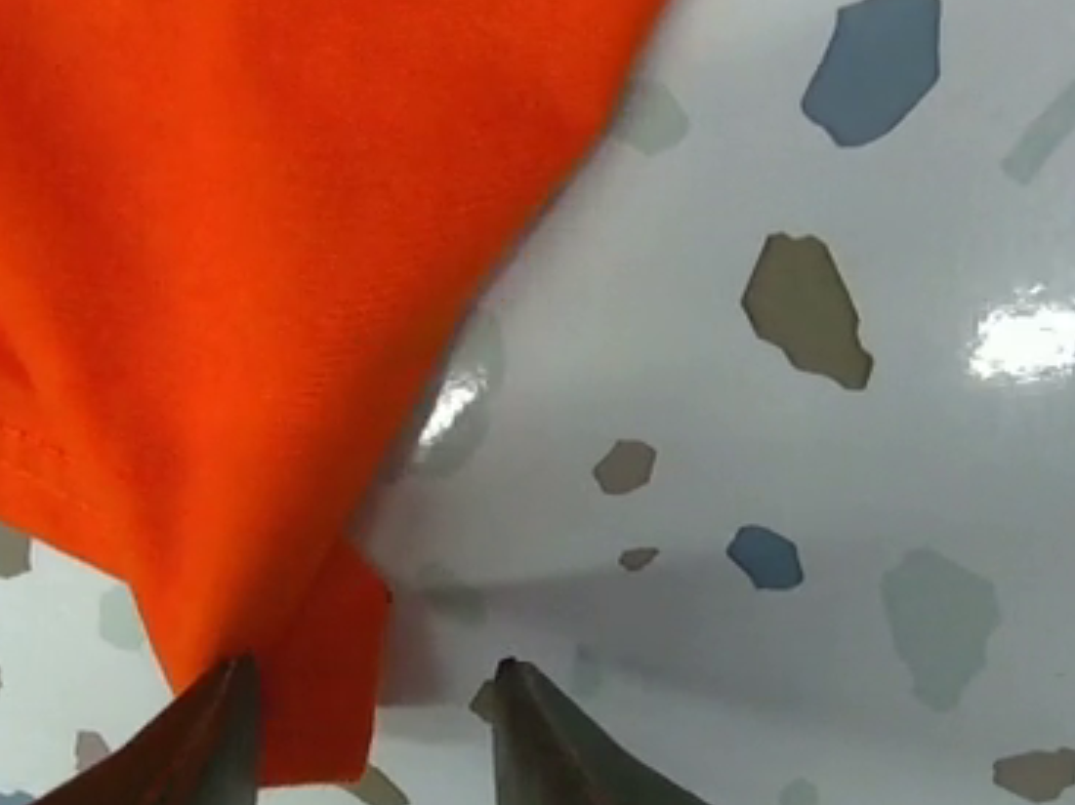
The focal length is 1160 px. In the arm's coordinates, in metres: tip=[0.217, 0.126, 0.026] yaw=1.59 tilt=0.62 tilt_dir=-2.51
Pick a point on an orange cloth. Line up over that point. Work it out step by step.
Orange cloth: at (83, 174)
Going straight down, the gripper lands at: (423, 630)
Offset right in the picture: about -0.043 m
Offset up in the picture: about 0.062 m
Picture right, in the arm's axes = (cos(yaw), sin(yaw)) = (cos(1.59), sin(1.59)) = (-0.019, 1.000)
Picture up, in the arm's axes = (-sin(yaw), cos(yaw)) = (-1.000, -0.019)
Move = offset right * picture right + offset up * picture up = -0.043 * (-0.019, 1.000) + 0.062 * (-1.000, -0.019) = (-0.061, -0.044) m
Goal = tip + move = (0.217, 0.126) + (-0.061, -0.044) = (0.156, 0.082) m
Length of the move = sqrt((-0.061)^2 + (-0.044)^2) = 0.075 m
Lined up to begin with (within 0.02 m)? 0.075 >= 0.02, so no
